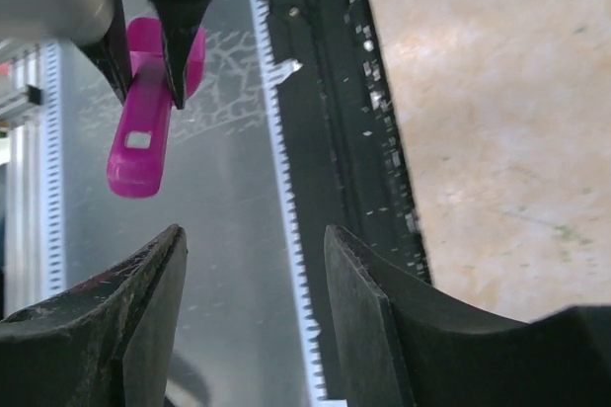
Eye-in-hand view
Distance from the claw tips to the purple scoop is estimated at 72 mm.
